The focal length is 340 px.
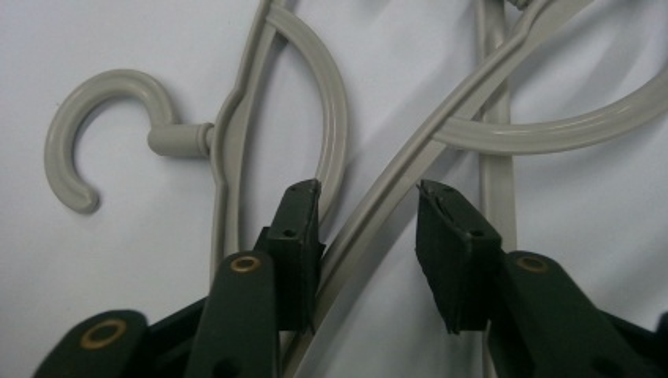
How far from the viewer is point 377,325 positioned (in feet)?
0.378

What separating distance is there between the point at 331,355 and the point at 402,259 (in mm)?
40

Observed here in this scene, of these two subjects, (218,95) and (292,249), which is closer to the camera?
(292,249)

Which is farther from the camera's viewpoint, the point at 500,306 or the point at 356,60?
the point at 356,60

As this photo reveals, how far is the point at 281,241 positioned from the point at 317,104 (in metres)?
0.082

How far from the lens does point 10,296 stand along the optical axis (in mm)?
139

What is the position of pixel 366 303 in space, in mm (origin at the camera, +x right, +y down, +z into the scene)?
(11, 39, 117)

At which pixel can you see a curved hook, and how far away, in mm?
[79, 117], 153 mm

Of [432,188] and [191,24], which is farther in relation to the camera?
[191,24]

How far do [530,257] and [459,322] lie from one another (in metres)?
0.020

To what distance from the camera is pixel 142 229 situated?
0.451 feet

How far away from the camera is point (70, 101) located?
153mm

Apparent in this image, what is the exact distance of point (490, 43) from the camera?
0.113 meters

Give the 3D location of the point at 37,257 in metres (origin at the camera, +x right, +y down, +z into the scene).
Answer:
(-0.124, 0.029, 0.142)

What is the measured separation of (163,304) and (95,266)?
0.115 feet

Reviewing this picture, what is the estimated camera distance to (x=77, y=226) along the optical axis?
0.468 ft

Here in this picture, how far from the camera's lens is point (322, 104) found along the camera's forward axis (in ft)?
0.456

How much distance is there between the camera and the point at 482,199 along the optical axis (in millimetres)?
97
